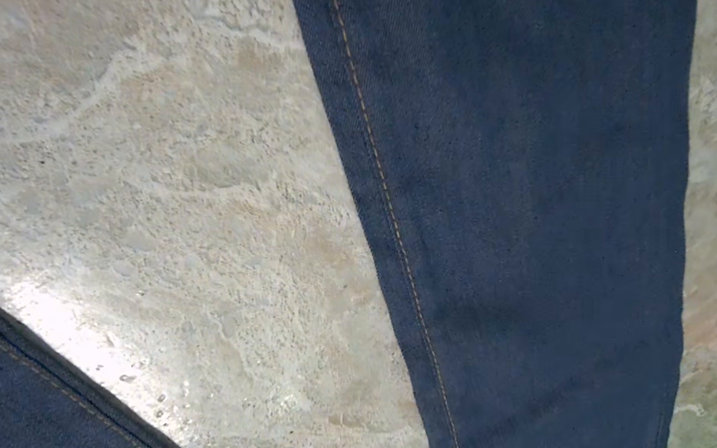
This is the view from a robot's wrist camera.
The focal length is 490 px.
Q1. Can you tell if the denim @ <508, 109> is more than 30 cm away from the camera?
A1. No.

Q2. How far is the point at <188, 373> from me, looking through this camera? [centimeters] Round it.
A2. ~21 cm.

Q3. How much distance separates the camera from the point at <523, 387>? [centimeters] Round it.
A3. ~28 cm.

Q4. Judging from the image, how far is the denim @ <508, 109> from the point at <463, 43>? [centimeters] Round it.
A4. ~3 cm.

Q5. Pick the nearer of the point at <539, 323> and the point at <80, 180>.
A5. The point at <80, 180>.

